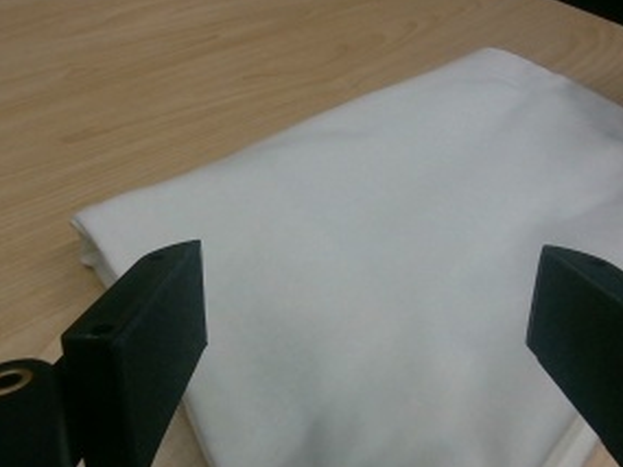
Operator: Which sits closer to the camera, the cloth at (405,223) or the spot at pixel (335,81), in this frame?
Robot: Should be the cloth at (405,223).
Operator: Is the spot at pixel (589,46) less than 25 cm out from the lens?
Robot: No.
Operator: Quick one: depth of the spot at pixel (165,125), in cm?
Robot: The depth is 25.5 cm.
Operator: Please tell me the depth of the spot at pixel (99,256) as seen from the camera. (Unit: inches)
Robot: Looks like 6.9 in.
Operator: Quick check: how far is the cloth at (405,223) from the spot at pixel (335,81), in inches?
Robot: The distance is about 5.8 in.
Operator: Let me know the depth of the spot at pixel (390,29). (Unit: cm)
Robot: 39.2 cm, roughly.
